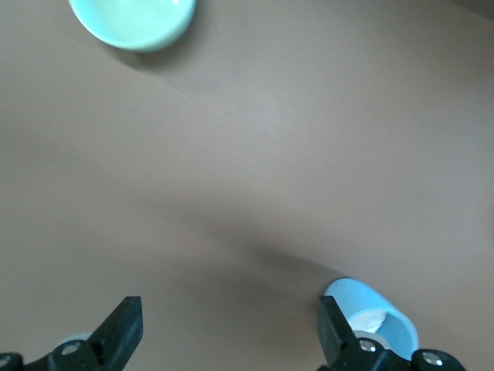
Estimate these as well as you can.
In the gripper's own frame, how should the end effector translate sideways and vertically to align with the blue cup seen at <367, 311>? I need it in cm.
right: 13.0 centimetres / down: 7.4 centimetres

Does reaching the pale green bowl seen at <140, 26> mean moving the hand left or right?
left

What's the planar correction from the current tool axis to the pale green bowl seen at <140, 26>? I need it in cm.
left: 11.9 centimetres / up: 23.6 centimetres

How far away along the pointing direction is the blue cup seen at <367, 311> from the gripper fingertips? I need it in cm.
13.2 centimetres

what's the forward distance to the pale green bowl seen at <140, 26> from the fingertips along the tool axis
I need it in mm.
207 millimetres

